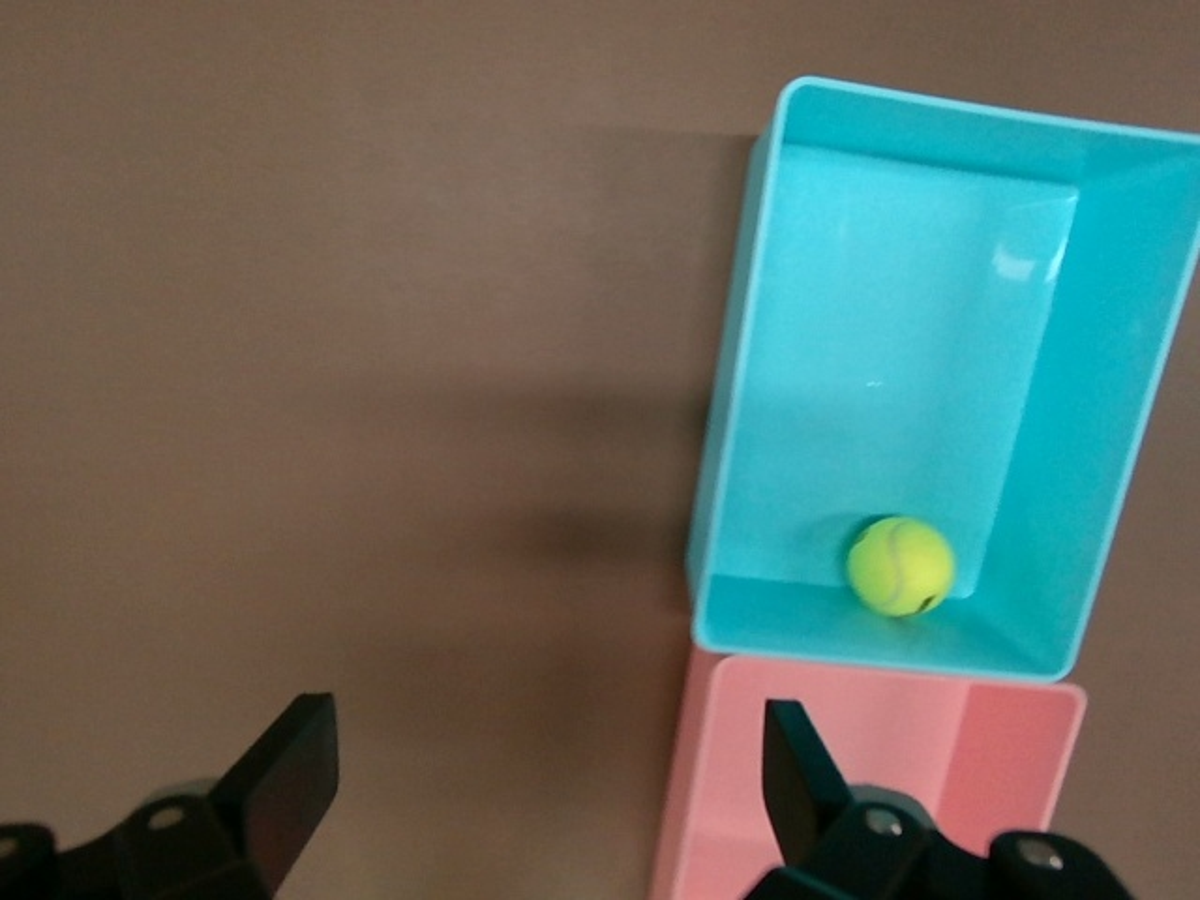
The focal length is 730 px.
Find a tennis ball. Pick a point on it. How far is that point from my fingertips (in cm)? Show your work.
Where the fingertips would meet: at (557, 717), depth ≈ 16.4 cm
Tennis ball: at (902, 561), depth ≈ 48.1 cm
Ahead = object depth - fingertip depth = 48.1 - 16.4 = 31.7 cm
Right of the fingertips ≈ 20.9 cm
Down from the fingertips ≈ 1.2 cm
Distance = √(ahead² + right² + down²) = √(31.7² + 20.9² + 1.2²) = 38.0 cm
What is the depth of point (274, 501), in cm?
50.2
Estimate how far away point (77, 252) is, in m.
0.461
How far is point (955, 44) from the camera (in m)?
0.459
